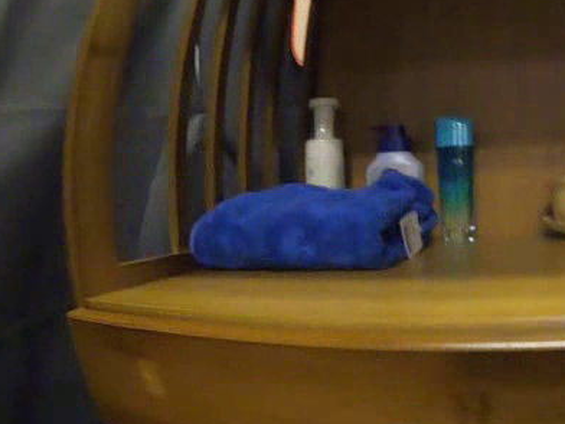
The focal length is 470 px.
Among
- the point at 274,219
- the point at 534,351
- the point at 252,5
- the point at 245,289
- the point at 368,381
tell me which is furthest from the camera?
the point at 252,5

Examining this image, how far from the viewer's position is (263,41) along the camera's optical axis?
551 millimetres

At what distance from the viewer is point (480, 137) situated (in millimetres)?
561

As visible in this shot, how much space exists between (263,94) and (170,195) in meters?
0.204

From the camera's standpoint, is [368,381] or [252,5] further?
[252,5]

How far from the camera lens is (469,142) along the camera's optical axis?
0.522 meters

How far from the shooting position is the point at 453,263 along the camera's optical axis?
338 mm

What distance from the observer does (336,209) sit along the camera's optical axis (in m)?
0.372

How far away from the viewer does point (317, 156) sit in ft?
1.985

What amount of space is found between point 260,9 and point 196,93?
6.30 inches

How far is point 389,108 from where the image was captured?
62.3cm

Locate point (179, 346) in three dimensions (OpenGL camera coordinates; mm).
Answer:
(-59, -73, -234)

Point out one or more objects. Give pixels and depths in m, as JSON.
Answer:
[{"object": "cabinet", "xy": [536, 394], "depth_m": 0.145}]

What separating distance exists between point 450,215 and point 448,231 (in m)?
0.022

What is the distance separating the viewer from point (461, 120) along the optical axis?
52.1cm

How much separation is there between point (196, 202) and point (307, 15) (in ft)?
1.231

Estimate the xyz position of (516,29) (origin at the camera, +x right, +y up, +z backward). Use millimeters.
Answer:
(278, 288, -532)

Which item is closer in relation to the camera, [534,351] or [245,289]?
[534,351]
